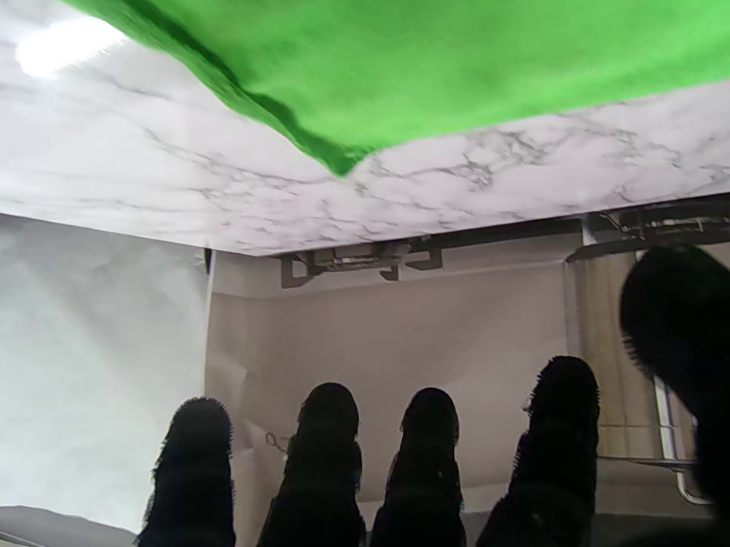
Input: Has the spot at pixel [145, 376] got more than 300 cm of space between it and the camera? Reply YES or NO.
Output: NO
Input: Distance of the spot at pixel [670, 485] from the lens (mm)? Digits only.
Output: 435
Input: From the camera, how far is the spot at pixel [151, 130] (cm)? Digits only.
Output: 20.2
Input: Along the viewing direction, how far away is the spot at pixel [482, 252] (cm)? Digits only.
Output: 51.2
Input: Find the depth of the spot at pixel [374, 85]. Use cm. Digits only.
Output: 16.9
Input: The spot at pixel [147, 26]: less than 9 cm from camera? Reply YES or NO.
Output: NO
